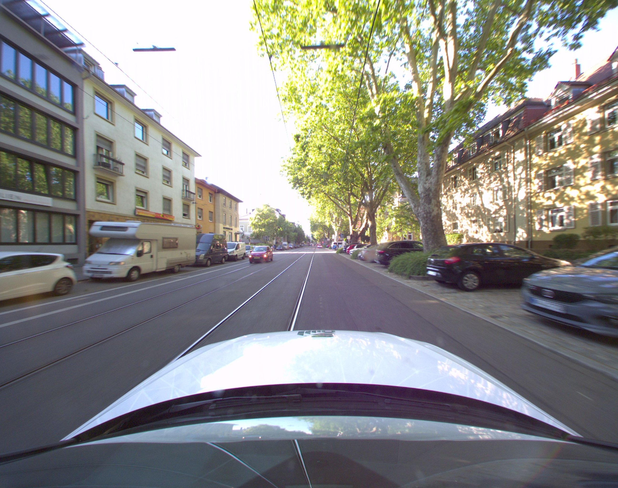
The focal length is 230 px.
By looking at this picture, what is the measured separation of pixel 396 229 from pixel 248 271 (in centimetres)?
3888

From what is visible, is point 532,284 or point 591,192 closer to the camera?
point 532,284

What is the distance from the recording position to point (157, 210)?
23077 millimetres

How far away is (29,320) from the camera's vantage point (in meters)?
5.18

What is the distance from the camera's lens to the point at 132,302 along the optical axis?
6566mm

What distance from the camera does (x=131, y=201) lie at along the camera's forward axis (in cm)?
1976

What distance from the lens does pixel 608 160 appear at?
46.6ft

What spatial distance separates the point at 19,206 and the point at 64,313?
11.9 metres

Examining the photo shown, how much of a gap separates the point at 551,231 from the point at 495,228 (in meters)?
5.27

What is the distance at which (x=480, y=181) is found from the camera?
80.4 feet

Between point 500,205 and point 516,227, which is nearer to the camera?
point 516,227

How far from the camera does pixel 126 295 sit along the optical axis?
7.56 m

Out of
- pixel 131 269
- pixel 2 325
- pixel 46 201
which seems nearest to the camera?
pixel 2 325

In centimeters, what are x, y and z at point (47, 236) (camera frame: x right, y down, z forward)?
(-1589, -37, 1380)

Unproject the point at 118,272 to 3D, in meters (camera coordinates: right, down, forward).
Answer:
(-8.64, 1.31, 10.23)

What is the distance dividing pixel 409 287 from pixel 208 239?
16231 millimetres

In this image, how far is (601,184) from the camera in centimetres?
1425

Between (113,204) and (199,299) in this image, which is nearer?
(199,299)

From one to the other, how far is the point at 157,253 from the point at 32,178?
860 centimetres

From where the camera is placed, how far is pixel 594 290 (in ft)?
11.3

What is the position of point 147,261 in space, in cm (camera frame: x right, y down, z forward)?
(-839, 96, 1170)

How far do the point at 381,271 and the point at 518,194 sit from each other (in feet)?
53.9

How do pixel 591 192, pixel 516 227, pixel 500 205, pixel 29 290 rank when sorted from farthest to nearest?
pixel 500 205 > pixel 516 227 > pixel 591 192 > pixel 29 290
